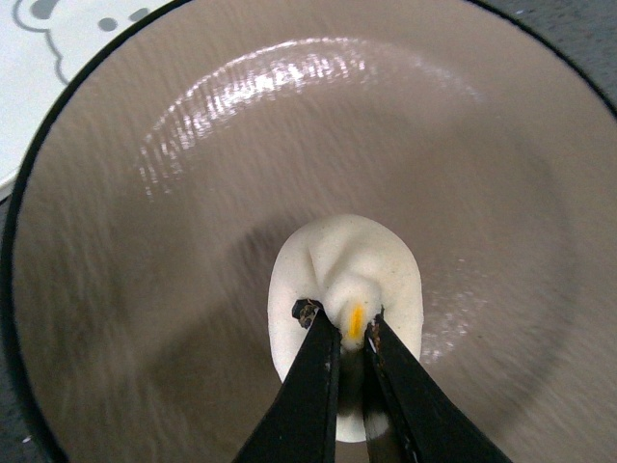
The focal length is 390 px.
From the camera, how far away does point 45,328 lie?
0.357ft

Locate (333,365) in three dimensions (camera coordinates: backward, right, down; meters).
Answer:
(-0.075, 0.005, 0.025)

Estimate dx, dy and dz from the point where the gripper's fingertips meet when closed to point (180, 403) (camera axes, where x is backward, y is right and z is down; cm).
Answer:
(-1.3, -4.7, 2.9)

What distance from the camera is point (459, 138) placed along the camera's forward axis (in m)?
0.163

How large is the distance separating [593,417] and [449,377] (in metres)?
0.041

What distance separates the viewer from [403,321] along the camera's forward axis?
95 millimetres

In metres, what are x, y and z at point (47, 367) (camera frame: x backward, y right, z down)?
(-0.105, -0.072, 0.036)

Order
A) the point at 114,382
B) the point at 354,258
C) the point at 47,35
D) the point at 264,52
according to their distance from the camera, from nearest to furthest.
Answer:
1. the point at 354,258
2. the point at 114,382
3. the point at 264,52
4. the point at 47,35

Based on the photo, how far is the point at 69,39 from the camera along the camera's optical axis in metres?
0.217

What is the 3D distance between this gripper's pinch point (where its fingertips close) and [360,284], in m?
0.020

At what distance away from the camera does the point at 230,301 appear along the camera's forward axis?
13.8 cm

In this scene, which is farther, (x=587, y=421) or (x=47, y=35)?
(x=47, y=35)

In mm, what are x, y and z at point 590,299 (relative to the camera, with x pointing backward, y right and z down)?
(-130, 96, 21)

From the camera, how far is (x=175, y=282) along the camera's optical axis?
13.5 cm

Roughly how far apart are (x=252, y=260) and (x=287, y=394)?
0.261 feet

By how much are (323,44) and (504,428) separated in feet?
0.516

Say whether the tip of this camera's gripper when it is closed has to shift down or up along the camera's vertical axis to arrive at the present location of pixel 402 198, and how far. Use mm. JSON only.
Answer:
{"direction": "up", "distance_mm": 37}

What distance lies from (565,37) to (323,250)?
22.1cm

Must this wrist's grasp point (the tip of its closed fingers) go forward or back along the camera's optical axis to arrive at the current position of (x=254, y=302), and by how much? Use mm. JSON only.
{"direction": "forward", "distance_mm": 37}

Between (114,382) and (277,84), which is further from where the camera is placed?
(277,84)

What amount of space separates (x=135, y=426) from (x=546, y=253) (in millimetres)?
149

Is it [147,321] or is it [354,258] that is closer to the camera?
[354,258]

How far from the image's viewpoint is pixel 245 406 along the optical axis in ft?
0.397

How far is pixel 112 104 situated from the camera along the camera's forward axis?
0.135m

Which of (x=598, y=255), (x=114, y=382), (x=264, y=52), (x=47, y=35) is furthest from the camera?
(x=47, y=35)

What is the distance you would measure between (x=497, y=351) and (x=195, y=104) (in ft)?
0.475

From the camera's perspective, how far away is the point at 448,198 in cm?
15.8
